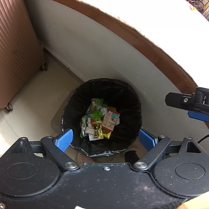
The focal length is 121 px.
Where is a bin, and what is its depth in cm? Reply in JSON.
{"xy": [101, 144], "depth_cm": 49.1}
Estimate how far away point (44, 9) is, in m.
0.355
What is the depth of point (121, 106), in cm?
50.4
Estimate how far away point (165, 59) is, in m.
0.208
